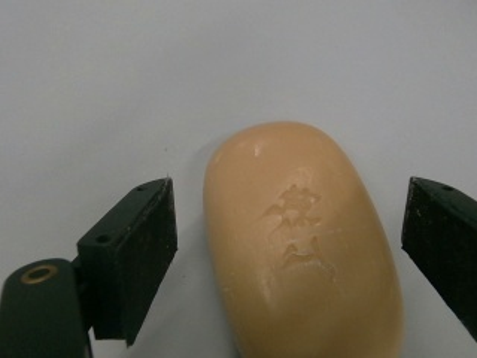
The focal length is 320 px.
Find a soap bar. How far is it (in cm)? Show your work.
Location: (307, 281)
Opposite edges: (213, 264), (382, 228)
Apparent size = sqrt((382 - 213)**2 + (264 - 228)**2) = 173 px
True size ~ 5.5 cm
Distance from the camera = focal length * true size / apparent size = 320 * 5.5 / 173 = 10.2 cm
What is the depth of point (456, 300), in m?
0.08
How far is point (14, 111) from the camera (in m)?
0.14
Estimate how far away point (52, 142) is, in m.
0.13
